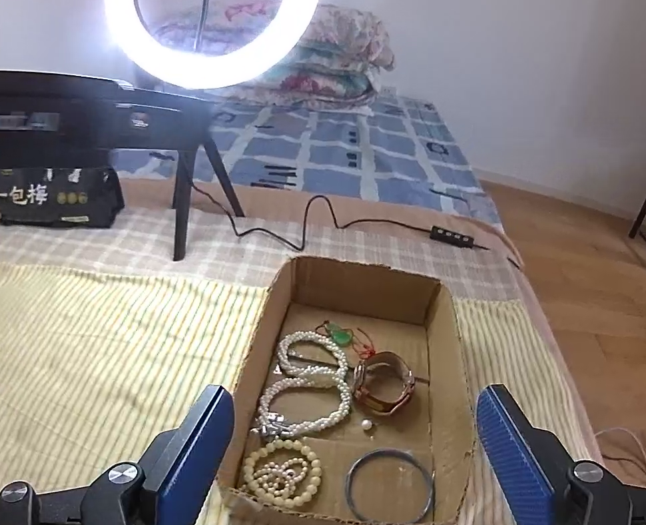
### What's the distance between pixel (x=629, y=423) and pixel (x=455, y=248) in mm? Leave out the unit.
661

### Report the depth value at pixel (x=344, y=499). In mm, please. Leave out the unit.
272

### Depth check: which is nearer the camera, pixel (x=243, y=330) or pixel (x=206, y=34)?
pixel (x=243, y=330)

### How far back from the lens is pixel (x=455, y=248) in mm? Leave out the unit.
586

### Please tell me the depth of pixel (x=276, y=32) as seen from the camera. In mm, please. Leave out the unit.
386

